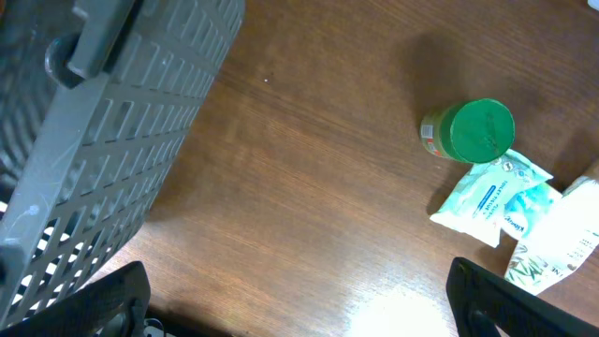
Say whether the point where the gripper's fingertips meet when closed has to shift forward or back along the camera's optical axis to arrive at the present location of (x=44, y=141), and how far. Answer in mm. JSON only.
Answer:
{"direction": "forward", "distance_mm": 42}

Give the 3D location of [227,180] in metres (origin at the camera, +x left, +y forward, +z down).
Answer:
(0.095, 0.394, 0.014)

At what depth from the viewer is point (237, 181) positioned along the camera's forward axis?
0.394 meters

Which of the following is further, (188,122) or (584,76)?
(584,76)

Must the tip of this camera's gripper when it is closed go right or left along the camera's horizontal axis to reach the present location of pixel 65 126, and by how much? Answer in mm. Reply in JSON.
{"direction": "left", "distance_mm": 107}

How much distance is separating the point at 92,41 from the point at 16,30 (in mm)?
338

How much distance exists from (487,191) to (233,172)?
0.311 meters

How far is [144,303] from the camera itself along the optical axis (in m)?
0.094

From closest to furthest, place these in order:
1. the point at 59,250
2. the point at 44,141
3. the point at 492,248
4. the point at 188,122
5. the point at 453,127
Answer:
the point at 44,141
the point at 59,250
the point at 453,127
the point at 188,122
the point at 492,248

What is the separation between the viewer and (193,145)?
15.28 inches

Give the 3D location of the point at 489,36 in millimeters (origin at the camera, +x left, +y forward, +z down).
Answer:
(-231, 369, -164)

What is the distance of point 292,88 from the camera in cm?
37.8

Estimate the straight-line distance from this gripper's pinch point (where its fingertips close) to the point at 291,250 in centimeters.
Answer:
32.1

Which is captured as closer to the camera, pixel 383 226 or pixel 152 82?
pixel 152 82

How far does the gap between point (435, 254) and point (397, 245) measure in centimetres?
5.4

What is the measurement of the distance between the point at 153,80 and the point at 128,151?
55mm

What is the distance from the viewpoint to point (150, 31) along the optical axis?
0.510 feet

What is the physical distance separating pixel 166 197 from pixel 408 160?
319 millimetres

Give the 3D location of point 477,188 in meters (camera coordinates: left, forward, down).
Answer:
(-0.214, 0.365, 0.023)

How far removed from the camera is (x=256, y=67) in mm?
375

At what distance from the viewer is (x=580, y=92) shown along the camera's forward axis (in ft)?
1.241

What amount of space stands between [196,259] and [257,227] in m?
0.096

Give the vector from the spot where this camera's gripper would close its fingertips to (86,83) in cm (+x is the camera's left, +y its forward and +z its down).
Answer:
(9.3, 3.7, -7.1)

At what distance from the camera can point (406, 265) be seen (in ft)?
1.345

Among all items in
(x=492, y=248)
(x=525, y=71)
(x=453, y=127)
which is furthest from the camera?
(x=492, y=248)

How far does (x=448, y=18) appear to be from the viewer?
36.7cm

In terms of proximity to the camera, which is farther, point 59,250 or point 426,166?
point 426,166
